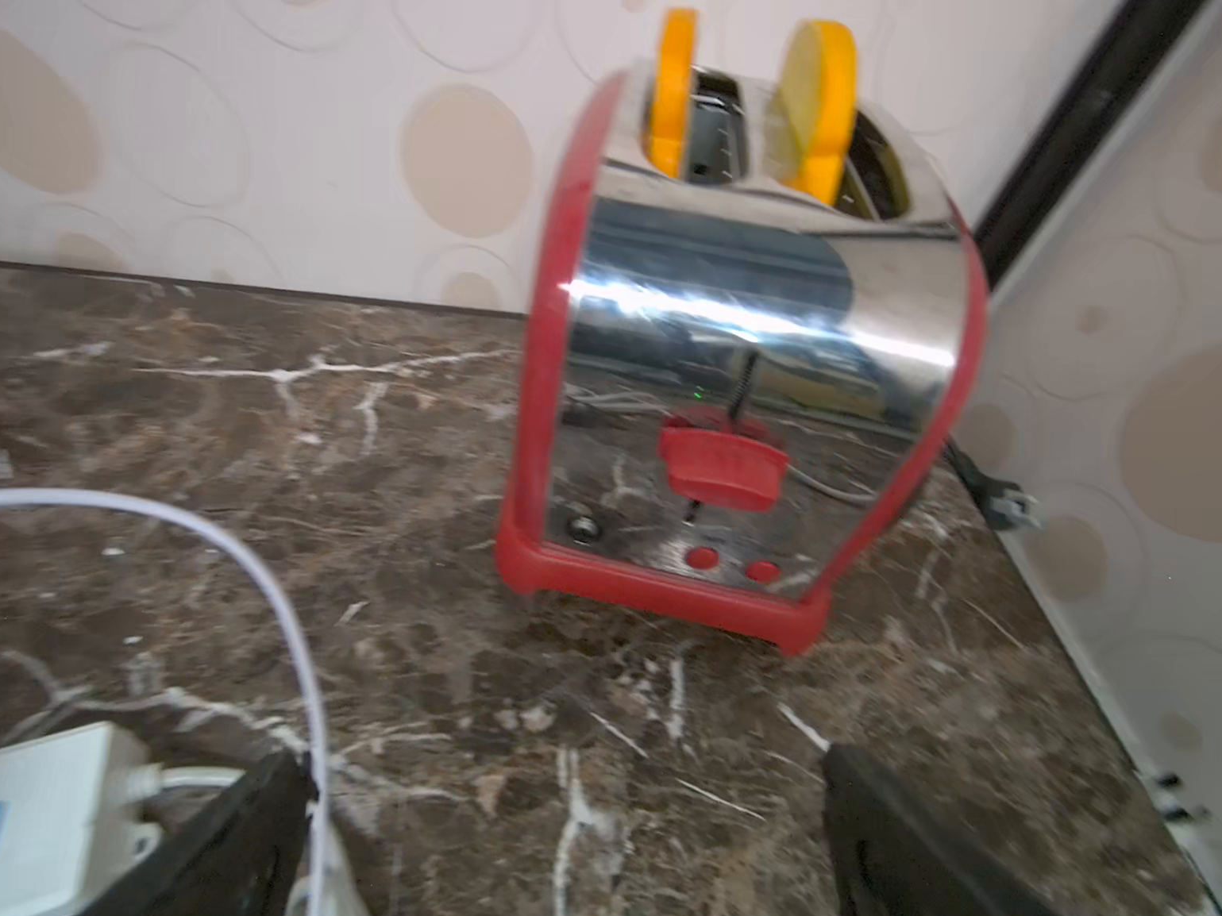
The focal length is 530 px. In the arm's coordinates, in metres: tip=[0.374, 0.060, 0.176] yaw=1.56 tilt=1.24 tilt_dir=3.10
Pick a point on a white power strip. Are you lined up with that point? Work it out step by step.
White power strip: at (19, 832)
Where the gripper would land if it went straight down: (536, 914)
Error right in the picture ~ -0.187 m
Error up in the picture ~ 0.016 m
Picture right, in the arm's axes = (cos(yaw), sin(yaw)) = (cos(1.56), sin(1.56)) = (0.011, 1.000)
Picture up, in the arm's axes = (-sin(yaw), cos(yaw)) = (-1.000, 0.011)
Move = error right * picture right + error up * picture up = -0.187 * (0.011, 1.000) + 0.016 * (-1.000, 0.011) = (-0.018, -0.187) m
Target = tip + move = (0.374, 0.060) + (-0.018, -0.187) = (0.356, -0.127) m
Distance to move = sqrt((-0.018)**2 + (-0.187)**2) = 0.188 m
Lined up (within 0.02 m)? 0.188 >= 0.02, so no
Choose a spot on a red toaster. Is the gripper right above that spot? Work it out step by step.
Red toaster: at (753, 371)
Where the gripper would land if it went straight down: (536, 914)
Error right in the picture ~ 0.065 m
Error up in the picture ~ 0.125 m
Picture right, in the arm's axes = (cos(yaw), sin(yaw)) = (cos(1.56), sin(1.56)) = (0.011, 1.000)
Picture up, in the arm's axes = (-sin(yaw), cos(yaw)) = (-1.000, 0.011)
Move = error right * picture right + error up * picture up = 0.065 * (0.011, 1.000) + 0.125 * (-1.000, 0.011) = (-0.124, 0.066) m
Target = tip + move = (0.374, 0.060) + (-0.124, 0.066) = (0.250, 0.126) m
Distance to move = sqrt((-0.124)**2 + 0.066**2) = 0.140 m
Lined up (within 0.02 m)? 0.140 >= 0.02, so no
